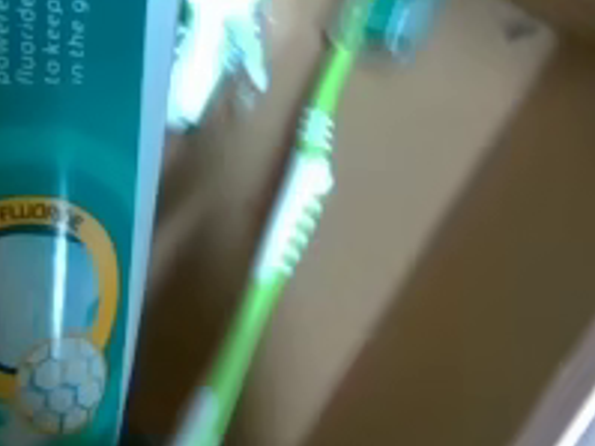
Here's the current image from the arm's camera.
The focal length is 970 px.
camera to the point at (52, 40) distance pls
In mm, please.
63 mm
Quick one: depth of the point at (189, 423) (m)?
0.312 m
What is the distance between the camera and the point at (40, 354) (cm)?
7.4 cm
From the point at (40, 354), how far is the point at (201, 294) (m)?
0.243 m
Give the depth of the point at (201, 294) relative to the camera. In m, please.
0.316 m
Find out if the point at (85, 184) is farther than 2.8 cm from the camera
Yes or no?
Yes
